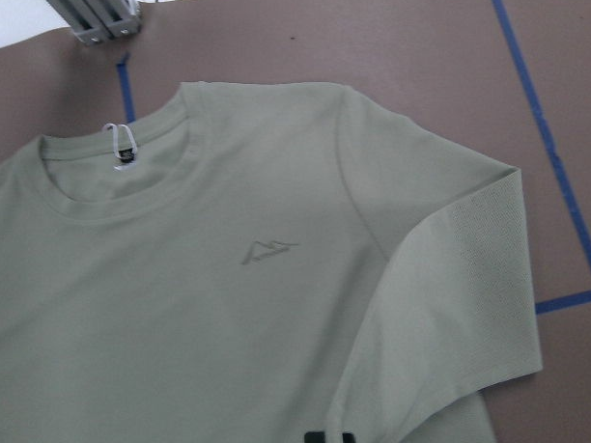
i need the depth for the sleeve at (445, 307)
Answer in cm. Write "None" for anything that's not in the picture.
40.8 centimeters
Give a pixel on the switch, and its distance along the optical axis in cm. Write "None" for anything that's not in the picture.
None
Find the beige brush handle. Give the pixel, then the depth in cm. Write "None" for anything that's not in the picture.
None
